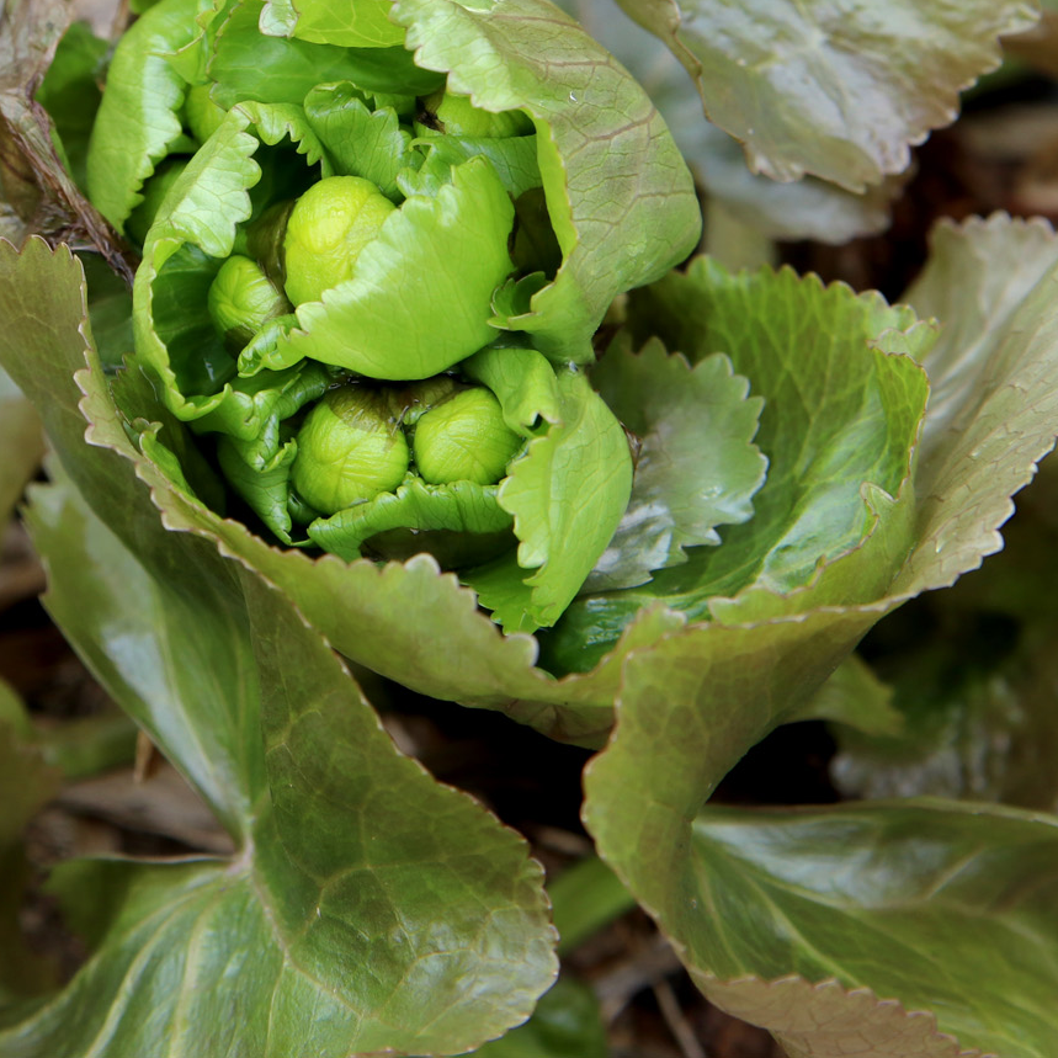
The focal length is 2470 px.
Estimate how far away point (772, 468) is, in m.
0.255
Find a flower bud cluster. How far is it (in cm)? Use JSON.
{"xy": [370, 233], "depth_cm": 22.7}
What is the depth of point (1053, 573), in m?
0.303
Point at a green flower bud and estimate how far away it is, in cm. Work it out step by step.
Location: (330, 234)
Opposite edges: (288, 296), (368, 181)
Size in pixels = √((368 − 288)² + (296 − 181)²) = 140 px
True size ≈ 1.3 cm
Distance = focal length × true size / size in pixels = 2470 × 1.3 / 140 = 22.9 cm
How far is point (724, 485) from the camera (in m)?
0.250
